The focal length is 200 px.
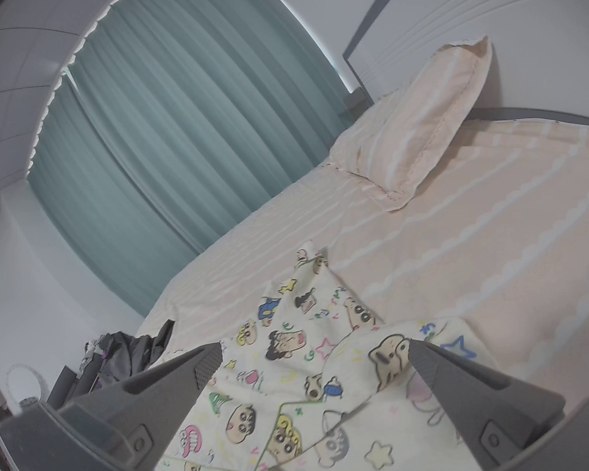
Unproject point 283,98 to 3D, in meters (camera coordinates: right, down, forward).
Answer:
(-0.087, -0.966, 1.257)

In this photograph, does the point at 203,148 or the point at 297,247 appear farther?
the point at 203,148

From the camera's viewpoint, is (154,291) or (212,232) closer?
(212,232)

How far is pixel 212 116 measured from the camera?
1.276 metres

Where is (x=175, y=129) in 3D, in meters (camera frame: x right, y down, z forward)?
(-0.917, -0.808, 1.303)

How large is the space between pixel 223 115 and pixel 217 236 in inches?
37.84

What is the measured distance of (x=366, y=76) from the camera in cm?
80.3

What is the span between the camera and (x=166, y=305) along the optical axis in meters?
0.941

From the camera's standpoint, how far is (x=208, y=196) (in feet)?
5.015

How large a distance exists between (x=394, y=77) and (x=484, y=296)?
86.1 cm

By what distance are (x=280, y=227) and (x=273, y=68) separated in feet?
4.113

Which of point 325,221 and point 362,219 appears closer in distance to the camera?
point 362,219

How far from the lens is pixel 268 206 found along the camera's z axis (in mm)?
1093

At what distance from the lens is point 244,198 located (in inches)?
60.70

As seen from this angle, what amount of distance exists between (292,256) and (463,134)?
48.4 centimetres

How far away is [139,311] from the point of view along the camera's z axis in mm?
2098

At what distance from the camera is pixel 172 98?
3.929 feet

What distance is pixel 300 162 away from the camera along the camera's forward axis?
143.6cm

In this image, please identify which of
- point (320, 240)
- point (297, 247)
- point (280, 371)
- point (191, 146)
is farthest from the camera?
point (191, 146)

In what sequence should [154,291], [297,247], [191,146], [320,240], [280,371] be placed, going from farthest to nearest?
[154,291] > [191,146] > [297,247] > [320,240] > [280,371]

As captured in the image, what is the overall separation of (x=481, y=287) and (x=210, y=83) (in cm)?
171.9

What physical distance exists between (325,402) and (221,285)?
508 mm

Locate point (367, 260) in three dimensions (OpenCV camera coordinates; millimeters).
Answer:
(103, 34, 266)
